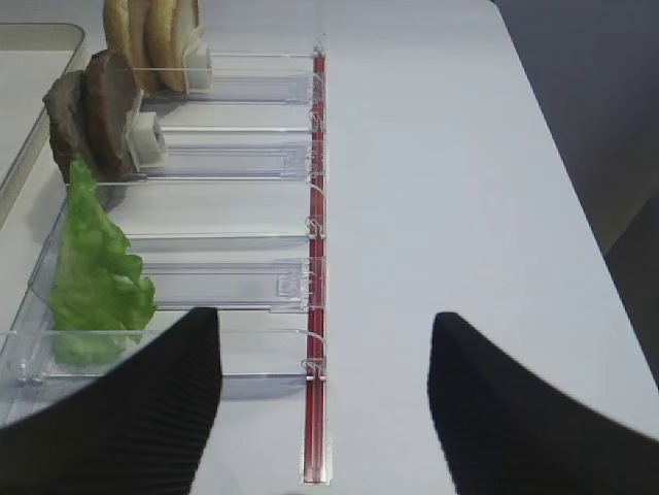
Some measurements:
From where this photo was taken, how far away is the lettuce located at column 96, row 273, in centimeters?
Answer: 28.2 centimeters
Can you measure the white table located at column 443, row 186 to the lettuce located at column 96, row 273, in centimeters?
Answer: 24.8 centimeters
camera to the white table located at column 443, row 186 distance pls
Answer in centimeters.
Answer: 38.7 centimeters
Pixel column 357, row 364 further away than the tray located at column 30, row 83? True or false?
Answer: false
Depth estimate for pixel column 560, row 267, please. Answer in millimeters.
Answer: 341 millimeters
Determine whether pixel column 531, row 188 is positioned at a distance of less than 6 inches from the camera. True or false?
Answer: false
